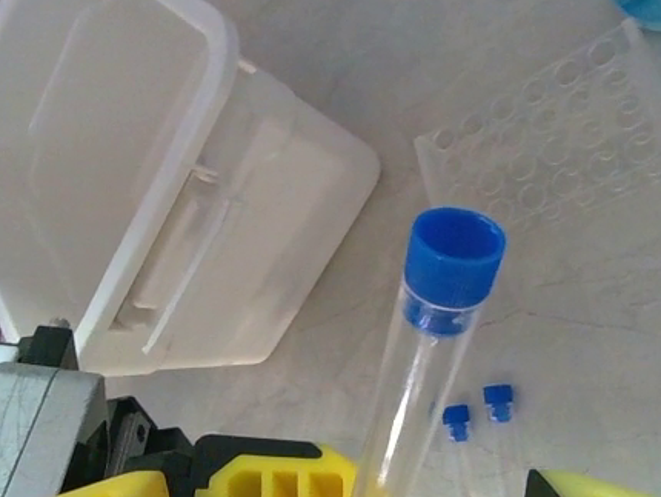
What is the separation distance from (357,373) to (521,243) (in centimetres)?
14.0

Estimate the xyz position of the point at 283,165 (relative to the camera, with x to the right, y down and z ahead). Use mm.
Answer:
(-27, -48, 351)

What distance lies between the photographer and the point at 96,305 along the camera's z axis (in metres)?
0.312

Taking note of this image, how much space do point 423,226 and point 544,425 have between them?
266mm

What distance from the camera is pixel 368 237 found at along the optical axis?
1.396 feet

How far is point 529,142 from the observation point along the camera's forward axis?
1.140ft

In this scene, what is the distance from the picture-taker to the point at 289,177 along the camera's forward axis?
0.360 m

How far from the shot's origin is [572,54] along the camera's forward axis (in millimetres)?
354

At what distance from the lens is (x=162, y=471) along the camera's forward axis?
0.175m

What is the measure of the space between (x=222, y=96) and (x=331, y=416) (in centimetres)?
23.5

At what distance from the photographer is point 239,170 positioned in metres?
0.328

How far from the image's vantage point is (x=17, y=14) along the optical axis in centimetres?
49.3

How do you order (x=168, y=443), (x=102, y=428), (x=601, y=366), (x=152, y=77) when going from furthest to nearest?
1. (x=152, y=77)
2. (x=601, y=366)
3. (x=168, y=443)
4. (x=102, y=428)

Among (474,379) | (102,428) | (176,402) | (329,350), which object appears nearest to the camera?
(102,428)

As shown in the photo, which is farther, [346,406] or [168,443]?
[346,406]

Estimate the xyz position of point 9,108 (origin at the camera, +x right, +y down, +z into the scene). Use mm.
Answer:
(-276, -120, 525)

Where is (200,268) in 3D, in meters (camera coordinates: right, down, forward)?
(-0.065, 0.010, 0.302)

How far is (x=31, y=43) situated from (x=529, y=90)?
40.3 centimetres

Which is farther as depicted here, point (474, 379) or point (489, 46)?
point (489, 46)

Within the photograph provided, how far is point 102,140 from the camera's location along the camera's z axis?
58.1 centimetres

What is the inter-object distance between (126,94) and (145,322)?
0.314 meters

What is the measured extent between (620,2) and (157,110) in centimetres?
42.0
